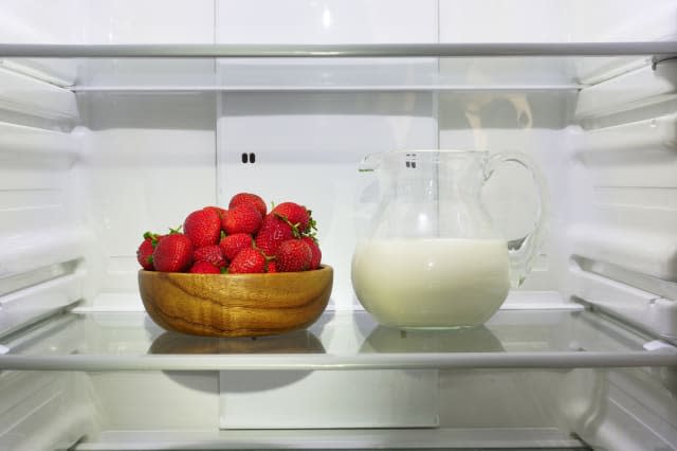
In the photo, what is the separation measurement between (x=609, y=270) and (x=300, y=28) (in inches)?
22.9

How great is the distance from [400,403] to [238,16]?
2.06 ft

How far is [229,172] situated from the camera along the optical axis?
119 centimetres

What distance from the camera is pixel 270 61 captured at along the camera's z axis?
3.83 ft

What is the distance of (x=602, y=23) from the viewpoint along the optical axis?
1.11 m

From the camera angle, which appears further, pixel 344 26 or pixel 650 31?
pixel 344 26

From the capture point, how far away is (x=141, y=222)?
48.0 inches

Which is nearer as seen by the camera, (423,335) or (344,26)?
(423,335)

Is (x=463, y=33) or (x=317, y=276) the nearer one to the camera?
(x=317, y=276)

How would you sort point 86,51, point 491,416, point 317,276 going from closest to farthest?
1. point 86,51
2. point 317,276
3. point 491,416

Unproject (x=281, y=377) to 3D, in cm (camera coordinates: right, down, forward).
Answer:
(-8, 23, 117)

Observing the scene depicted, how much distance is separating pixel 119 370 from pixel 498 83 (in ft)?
2.40

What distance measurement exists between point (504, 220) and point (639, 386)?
356mm

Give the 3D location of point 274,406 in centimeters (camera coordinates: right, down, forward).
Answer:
(-9, 26, 114)

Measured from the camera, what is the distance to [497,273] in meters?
0.93

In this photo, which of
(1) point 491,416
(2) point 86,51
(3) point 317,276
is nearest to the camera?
(2) point 86,51

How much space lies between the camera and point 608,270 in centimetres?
113

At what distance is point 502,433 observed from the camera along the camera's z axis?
3.65 feet

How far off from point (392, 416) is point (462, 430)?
0.33ft

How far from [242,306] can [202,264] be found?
0.08 metres

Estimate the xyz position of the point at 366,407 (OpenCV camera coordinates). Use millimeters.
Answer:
(41, 264, 1135)

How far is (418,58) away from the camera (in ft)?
3.88

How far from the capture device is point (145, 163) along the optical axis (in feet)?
4.01
